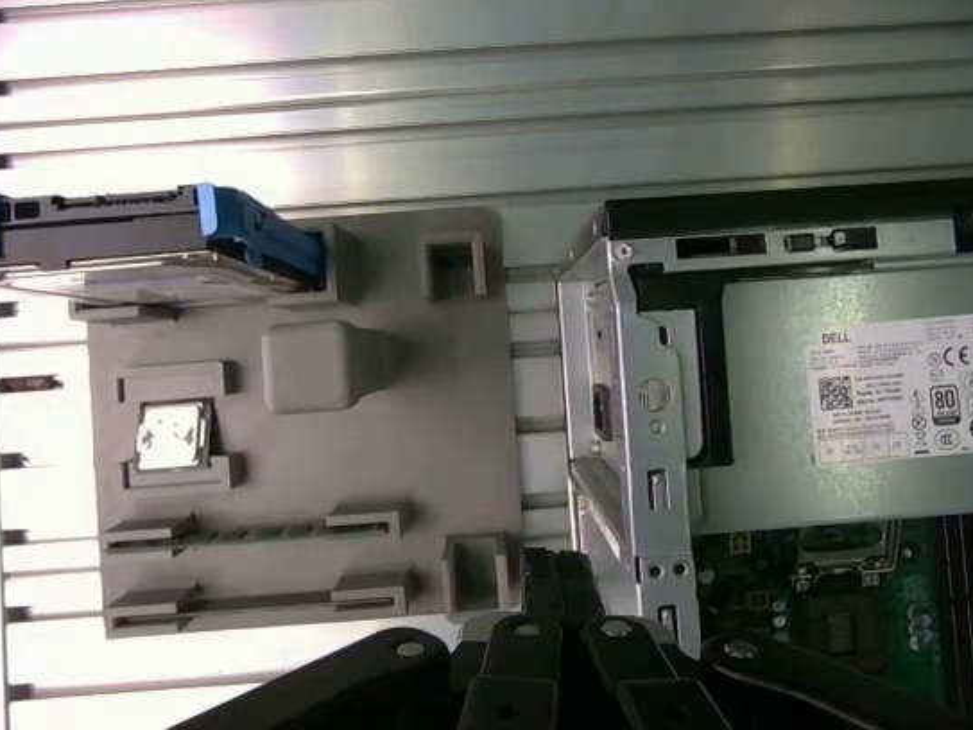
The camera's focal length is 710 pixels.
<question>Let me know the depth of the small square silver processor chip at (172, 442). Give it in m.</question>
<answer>Close to 0.354 metres.</answer>
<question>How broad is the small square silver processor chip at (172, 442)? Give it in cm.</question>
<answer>It measures about 3.6 centimetres.</answer>
